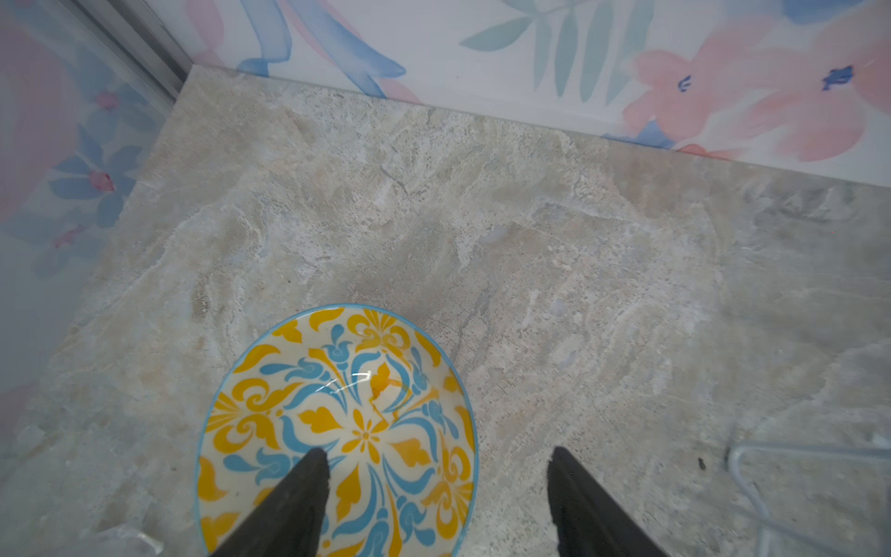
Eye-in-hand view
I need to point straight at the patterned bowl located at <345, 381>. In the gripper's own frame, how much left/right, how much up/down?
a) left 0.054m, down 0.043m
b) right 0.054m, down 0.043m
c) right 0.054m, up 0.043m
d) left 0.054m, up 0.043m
a)
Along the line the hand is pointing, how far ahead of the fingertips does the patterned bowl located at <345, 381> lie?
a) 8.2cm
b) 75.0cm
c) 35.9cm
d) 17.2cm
a)
